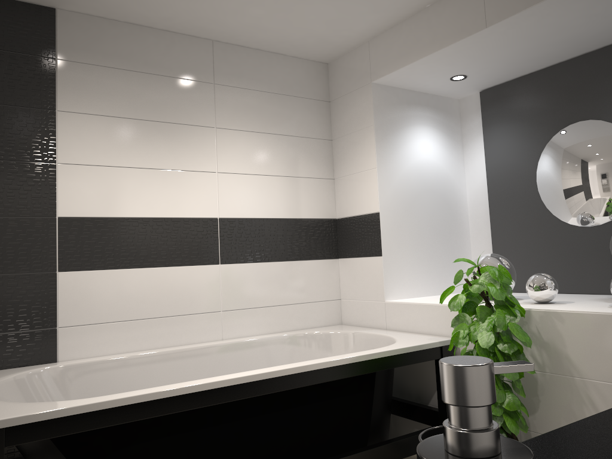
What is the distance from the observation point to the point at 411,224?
3.48 meters

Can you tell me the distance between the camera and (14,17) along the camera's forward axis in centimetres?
270

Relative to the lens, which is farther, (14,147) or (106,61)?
(106,61)

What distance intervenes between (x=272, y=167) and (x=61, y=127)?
1.27 meters

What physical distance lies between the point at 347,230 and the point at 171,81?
4.86 feet

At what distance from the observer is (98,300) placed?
279 centimetres

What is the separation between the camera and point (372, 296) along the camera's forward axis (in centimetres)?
339

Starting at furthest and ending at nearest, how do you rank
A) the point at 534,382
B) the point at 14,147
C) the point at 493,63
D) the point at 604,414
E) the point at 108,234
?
the point at 493,63, the point at 108,234, the point at 14,147, the point at 534,382, the point at 604,414

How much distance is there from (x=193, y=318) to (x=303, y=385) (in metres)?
1.02

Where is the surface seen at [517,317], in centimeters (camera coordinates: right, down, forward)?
(91, 46, 228)

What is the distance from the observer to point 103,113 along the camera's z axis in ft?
9.52

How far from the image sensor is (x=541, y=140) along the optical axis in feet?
10.9

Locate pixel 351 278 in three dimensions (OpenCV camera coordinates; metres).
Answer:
(0.30, 0.44, 3.56)

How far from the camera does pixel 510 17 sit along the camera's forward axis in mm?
2572

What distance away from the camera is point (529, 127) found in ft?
11.1

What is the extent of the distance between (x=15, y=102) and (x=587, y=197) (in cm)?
313

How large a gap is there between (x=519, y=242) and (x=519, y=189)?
349mm

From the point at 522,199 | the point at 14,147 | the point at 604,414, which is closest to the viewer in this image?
the point at 604,414

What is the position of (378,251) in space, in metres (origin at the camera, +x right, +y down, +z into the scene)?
(0.45, 0.25, 3.34)

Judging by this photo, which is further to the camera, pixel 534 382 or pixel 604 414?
pixel 534 382

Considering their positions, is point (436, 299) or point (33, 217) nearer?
point (33, 217)

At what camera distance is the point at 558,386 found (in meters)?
2.34

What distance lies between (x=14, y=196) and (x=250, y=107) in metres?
1.48
